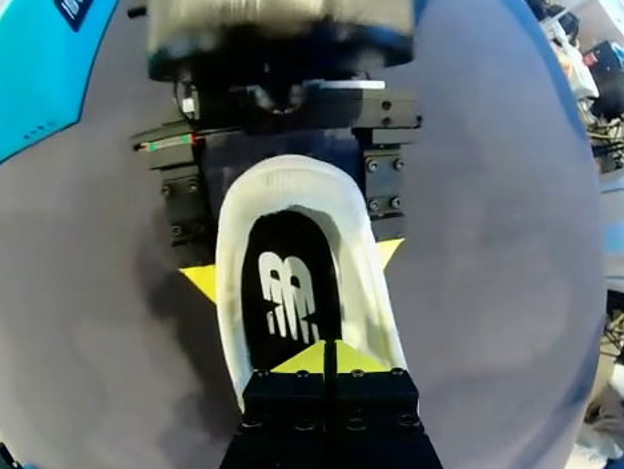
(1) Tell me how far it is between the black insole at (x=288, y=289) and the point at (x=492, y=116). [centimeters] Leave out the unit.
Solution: 25.6
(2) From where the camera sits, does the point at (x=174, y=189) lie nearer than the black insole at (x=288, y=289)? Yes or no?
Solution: Yes.
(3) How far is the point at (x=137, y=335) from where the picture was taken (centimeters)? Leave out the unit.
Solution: 17.4
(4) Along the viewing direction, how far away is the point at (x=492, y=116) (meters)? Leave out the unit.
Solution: 0.223
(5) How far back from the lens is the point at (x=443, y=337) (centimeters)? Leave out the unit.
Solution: 20.4
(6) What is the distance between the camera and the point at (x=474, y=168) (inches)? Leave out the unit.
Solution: 8.5
